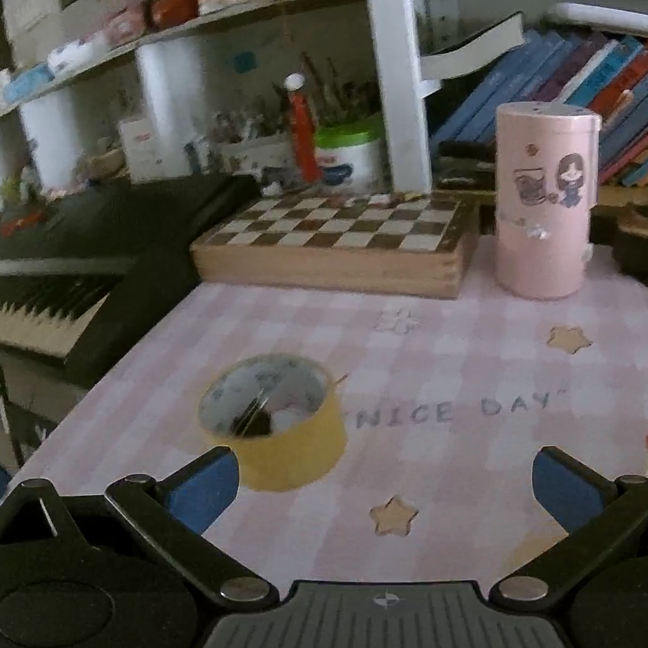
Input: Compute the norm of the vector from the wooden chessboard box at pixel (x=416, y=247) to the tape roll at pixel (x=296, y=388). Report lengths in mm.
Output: 176
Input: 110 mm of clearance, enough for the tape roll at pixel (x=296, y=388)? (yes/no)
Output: yes
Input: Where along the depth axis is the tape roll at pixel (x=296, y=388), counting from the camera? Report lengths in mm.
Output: 308
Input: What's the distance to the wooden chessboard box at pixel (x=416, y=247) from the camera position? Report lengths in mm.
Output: 413
